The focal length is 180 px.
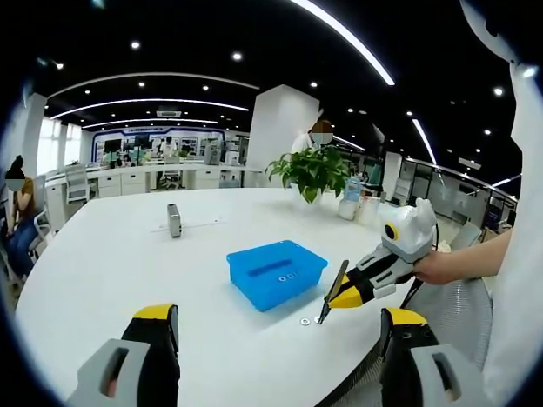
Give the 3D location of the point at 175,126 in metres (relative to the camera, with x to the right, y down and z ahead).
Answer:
(-3.282, -2.672, 5.254)

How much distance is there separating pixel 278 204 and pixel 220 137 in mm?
5463

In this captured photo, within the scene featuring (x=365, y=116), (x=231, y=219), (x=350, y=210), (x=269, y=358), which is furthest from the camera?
(x=365, y=116)

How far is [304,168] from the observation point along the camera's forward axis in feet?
2.572

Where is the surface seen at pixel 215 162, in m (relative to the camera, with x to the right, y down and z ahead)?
(-1.078, -0.802, 3.356)

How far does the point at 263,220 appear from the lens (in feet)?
2.278

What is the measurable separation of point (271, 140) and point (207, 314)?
320.5 centimetres

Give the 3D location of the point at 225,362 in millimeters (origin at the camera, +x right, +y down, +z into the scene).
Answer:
(-61, 194, 159)

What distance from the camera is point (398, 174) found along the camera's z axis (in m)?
4.550

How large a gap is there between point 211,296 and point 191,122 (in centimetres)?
640.6

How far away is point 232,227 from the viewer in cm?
58.9

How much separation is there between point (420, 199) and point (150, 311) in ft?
0.982

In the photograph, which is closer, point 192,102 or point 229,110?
point 192,102

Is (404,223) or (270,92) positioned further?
(270,92)

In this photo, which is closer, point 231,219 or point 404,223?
point 404,223

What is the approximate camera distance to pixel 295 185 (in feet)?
2.795

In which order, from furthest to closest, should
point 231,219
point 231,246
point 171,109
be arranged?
1. point 171,109
2. point 231,219
3. point 231,246

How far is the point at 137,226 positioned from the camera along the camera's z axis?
1.596ft

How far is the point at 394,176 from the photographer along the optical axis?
465.0 cm

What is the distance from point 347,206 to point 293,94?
9.650 ft

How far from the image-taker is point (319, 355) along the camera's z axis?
7.03 inches

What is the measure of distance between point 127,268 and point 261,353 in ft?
1.066

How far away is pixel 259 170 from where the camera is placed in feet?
10.739
